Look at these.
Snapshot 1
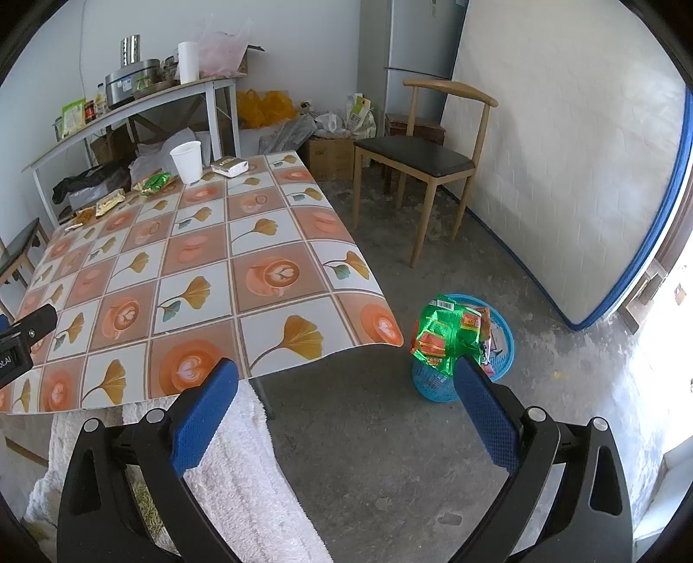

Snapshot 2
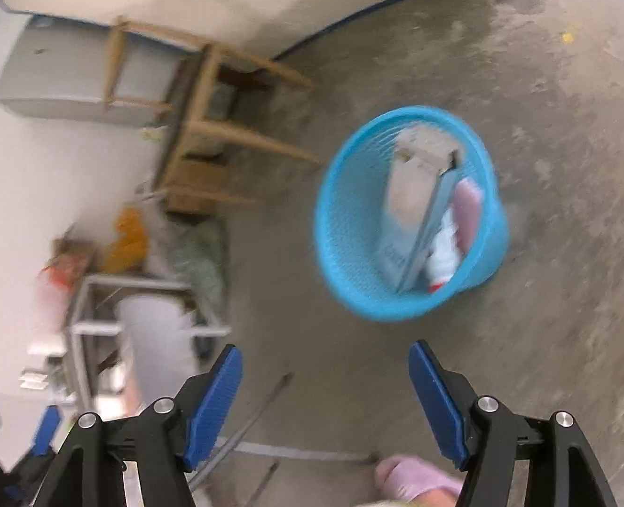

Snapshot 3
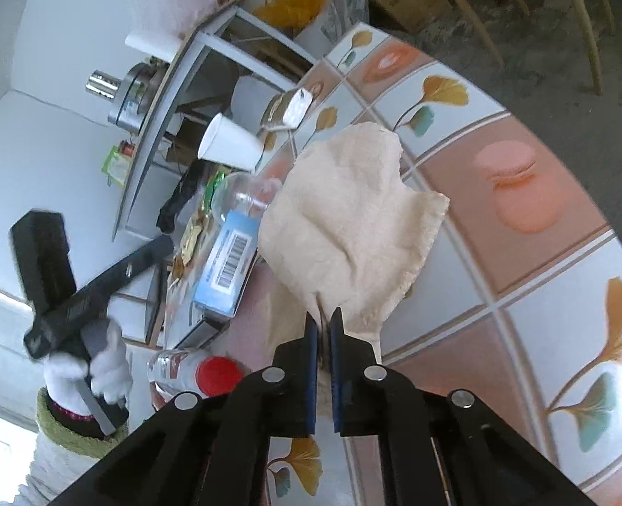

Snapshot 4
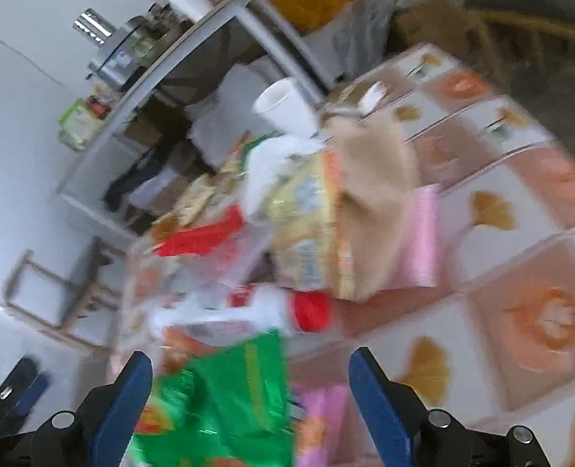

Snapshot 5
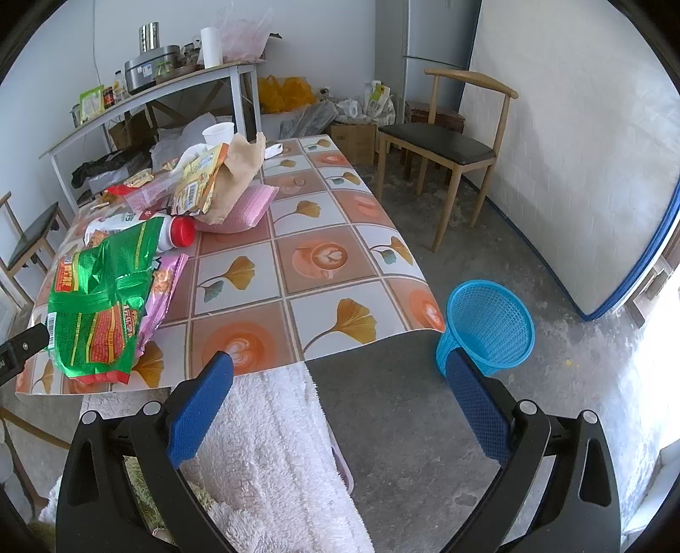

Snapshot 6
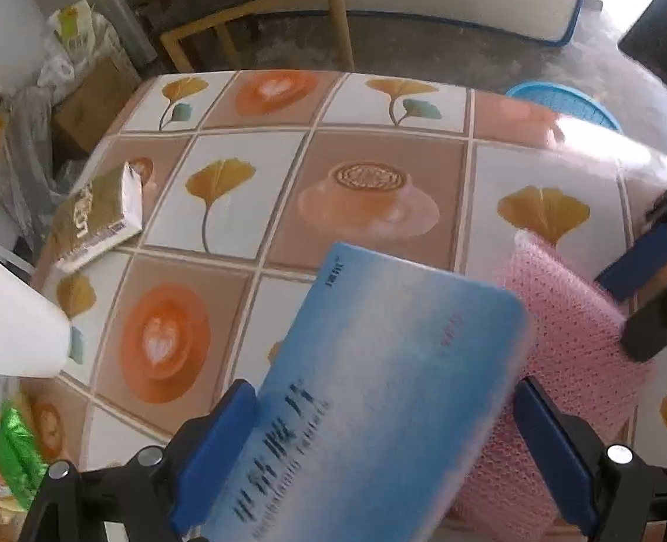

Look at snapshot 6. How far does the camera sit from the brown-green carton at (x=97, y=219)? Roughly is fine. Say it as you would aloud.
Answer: twenty centimetres
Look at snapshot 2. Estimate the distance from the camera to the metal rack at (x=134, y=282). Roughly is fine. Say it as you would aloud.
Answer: one hundred thirty-eight centimetres
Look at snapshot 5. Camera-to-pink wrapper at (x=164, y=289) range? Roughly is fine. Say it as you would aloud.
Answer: twenty-one centimetres
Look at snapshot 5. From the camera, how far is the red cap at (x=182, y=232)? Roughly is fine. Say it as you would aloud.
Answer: twenty-eight centimetres
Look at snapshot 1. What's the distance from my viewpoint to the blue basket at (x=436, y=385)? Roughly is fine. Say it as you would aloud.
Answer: fifty-nine centimetres
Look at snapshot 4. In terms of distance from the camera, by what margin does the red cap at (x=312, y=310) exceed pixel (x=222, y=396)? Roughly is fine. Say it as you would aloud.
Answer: four centimetres
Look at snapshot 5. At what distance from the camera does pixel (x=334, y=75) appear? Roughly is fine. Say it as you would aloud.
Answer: one hundred sixty-seven centimetres
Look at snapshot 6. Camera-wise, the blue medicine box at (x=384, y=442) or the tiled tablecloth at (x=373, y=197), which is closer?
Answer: the blue medicine box
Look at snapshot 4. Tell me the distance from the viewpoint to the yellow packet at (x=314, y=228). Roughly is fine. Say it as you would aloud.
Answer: twenty-one centimetres
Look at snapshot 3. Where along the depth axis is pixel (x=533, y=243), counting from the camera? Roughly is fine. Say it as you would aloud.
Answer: ten centimetres
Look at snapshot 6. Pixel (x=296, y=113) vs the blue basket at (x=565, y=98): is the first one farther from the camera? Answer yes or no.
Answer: no
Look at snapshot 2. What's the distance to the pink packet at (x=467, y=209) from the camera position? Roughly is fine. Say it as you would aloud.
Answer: thirty-seven centimetres
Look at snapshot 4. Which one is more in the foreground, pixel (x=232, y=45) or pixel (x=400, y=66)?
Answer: pixel (x=400, y=66)
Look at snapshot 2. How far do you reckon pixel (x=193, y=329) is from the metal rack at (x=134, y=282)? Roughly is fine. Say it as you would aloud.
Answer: fifty-five centimetres
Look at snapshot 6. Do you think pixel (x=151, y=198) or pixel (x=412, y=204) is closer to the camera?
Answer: pixel (x=412, y=204)
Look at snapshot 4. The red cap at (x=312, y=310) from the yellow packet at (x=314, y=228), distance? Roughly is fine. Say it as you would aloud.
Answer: seven centimetres
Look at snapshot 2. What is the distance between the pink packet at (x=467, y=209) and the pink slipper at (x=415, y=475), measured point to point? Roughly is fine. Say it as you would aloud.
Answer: forty-nine centimetres
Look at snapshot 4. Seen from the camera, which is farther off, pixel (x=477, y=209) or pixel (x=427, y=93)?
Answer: pixel (x=427, y=93)
